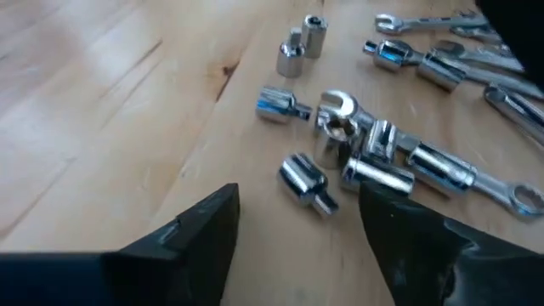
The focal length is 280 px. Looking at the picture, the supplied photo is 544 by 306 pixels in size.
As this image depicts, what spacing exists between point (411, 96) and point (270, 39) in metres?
0.098

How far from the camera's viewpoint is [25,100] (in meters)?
0.132

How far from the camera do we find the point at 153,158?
0.395 ft

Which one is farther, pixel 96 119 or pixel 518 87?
pixel 518 87

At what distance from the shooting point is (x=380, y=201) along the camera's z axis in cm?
8.9

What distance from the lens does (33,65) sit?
14.8 cm

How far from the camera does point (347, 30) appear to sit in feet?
0.680

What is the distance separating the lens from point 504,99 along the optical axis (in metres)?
0.160

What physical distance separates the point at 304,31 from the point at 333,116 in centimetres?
7.5

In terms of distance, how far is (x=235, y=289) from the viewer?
0.093 meters

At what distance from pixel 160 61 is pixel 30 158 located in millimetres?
82

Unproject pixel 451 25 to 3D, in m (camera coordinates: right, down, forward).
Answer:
(0.143, -0.101, 0.216)

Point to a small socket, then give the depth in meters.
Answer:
[308,184], 0.107 meters

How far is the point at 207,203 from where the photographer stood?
0.085 metres

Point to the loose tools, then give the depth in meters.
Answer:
(373, 157), 0.116 meters

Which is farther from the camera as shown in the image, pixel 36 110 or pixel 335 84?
pixel 335 84

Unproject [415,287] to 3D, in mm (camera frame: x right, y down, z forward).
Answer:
(39, 36, 73)

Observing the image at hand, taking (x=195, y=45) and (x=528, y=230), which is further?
(x=195, y=45)

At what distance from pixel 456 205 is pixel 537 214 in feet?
0.113
